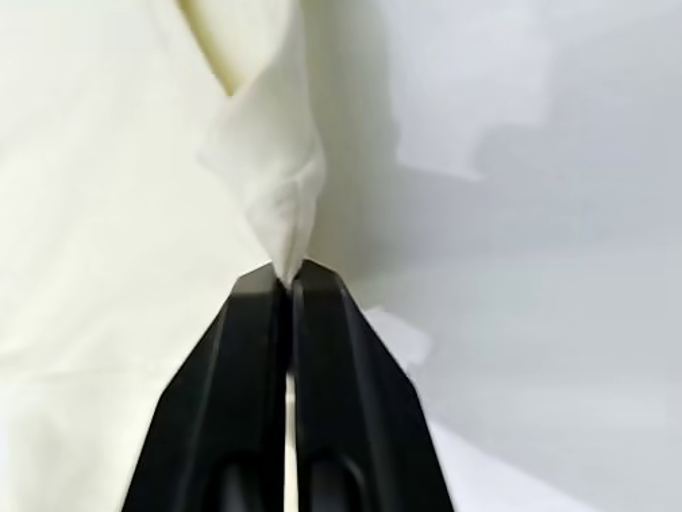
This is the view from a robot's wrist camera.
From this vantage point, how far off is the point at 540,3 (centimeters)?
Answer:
8.4 centimeters.
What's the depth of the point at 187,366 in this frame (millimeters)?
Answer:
63 millimeters.
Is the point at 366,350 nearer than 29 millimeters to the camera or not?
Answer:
No.
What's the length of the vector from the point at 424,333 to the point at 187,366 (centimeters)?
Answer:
5.6 centimeters.
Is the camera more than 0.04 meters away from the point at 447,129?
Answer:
Yes.
